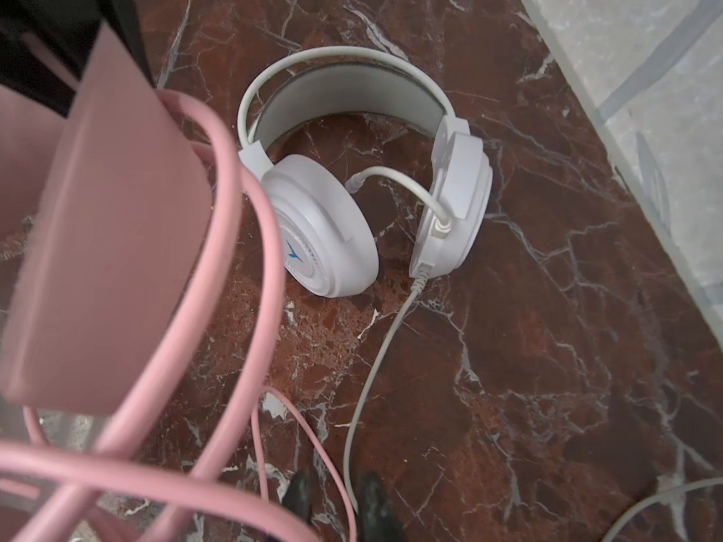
[request] Less than 170 mm from the camera: is that where the spot at column 350, row 83 is?
(A) No (B) Yes
[reply] (A)
[request] I want to know how far the spot at column 46, row 400 is from the camera.
(A) 238 mm (B) 34 mm (C) 65 mm (D) 124 mm
[reply] (C)
[request] Is the spot at column 289, row 335 set back farther from the camera than the spot at column 433, row 205?
(A) No (B) Yes
[reply] (B)
[request] Is it the spot at column 110, row 356 or the spot at column 233, row 94 that's closer to the camera?
(A) the spot at column 233, row 94 (B) the spot at column 110, row 356
[reply] (B)
[request] What is the distance between the camera and the spot at column 619, row 57?
(A) 880 mm (B) 402 mm (C) 595 mm
[reply] (B)
[request] Can you estimate how far the spot at column 46, row 400 is from the spot at column 110, row 356? Use millimetres.
[reply] 14 mm.
[request] Give the 3D distance separating the spot at column 350, row 83 and the spot at column 289, row 335.
(A) 218 mm (B) 143 mm (C) 330 mm
[reply] (A)
